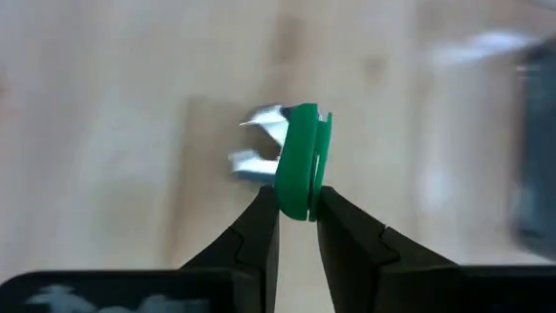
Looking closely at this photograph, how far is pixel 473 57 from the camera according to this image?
0.254 meters

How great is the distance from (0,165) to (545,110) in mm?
367

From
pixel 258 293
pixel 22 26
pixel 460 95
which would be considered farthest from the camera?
pixel 460 95

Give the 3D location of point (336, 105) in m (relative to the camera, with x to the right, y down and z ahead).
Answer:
(0.039, -0.034, 0.216)

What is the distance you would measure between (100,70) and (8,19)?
5.0 centimetres

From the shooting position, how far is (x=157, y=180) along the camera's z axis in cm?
18.1

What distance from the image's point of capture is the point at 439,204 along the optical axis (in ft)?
0.793

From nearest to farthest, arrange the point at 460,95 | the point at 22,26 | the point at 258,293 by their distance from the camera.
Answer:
the point at 258,293
the point at 22,26
the point at 460,95

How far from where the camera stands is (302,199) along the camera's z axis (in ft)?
0.323

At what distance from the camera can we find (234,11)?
7.71 inches

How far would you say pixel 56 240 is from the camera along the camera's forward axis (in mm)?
165

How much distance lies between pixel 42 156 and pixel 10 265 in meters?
0.057

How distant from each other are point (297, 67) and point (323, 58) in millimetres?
20

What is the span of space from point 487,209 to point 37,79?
32.1cm

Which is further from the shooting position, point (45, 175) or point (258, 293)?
point (45, 175)

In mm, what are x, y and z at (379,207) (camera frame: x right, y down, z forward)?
(72, 36, 225)

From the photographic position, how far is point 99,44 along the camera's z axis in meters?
0.173

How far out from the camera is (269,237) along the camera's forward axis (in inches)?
2.82

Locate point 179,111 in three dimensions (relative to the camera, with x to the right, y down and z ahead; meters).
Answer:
(-0.057, -0.026, 0.185)

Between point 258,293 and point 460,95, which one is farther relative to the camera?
point 460,95

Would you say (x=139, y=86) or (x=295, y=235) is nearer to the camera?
(x=139, y=86)

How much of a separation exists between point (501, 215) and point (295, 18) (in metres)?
0.229

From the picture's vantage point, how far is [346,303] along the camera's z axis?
0.078 m
